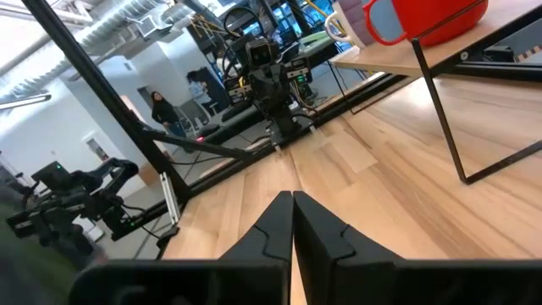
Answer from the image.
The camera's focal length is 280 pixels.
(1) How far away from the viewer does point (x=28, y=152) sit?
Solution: From the lens, point (x=28, y=152) is about 443.4 cm away.
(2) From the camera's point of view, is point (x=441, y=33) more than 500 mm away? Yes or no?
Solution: No.
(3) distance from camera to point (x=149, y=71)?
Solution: The depth of point (x=149, y=71) is 482.7 cm.
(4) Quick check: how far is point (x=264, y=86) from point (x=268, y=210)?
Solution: The distance separating point (x=264, y=86) and point (x=268, y=210) is roughly 50.0 cm.
